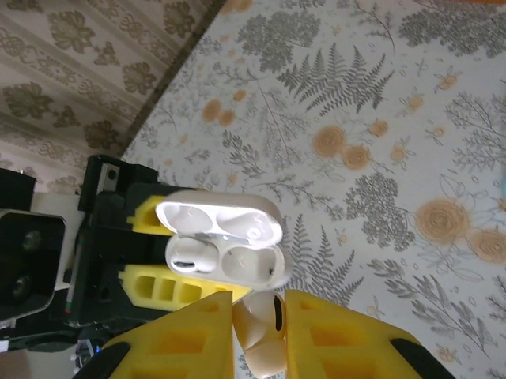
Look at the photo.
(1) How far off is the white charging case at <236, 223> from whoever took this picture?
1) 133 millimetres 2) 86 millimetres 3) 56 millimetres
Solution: 1
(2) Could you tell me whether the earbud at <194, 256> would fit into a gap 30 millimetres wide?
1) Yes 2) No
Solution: 1
